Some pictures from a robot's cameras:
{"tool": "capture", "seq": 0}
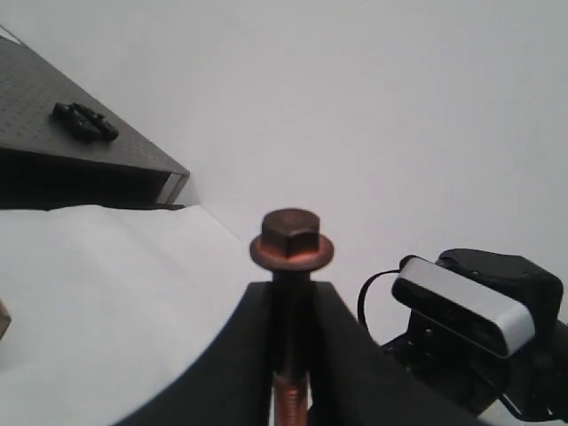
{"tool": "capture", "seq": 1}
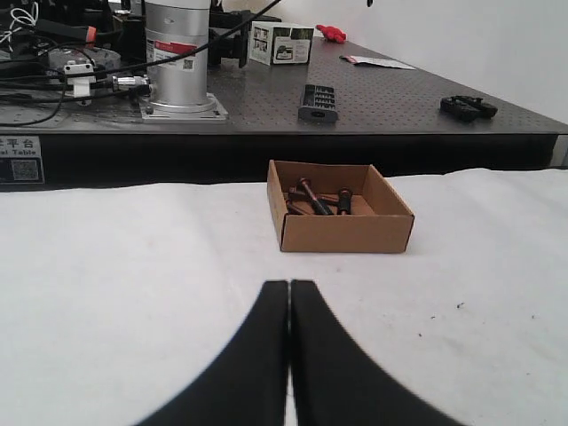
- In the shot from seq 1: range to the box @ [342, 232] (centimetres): 48.1
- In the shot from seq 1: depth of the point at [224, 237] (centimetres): 49.7
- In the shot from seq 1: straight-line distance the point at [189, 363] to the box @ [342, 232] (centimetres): 21.7
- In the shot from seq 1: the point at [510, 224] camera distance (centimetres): 60.8
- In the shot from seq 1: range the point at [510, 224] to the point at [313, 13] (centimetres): 170.2
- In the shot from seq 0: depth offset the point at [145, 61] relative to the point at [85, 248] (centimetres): 42.9
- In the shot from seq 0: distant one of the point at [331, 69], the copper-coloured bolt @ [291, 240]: point at [331, 69]
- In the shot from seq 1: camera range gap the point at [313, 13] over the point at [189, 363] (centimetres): 171.6
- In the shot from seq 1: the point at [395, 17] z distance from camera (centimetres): 145.7
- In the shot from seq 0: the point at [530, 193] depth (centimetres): 69.8
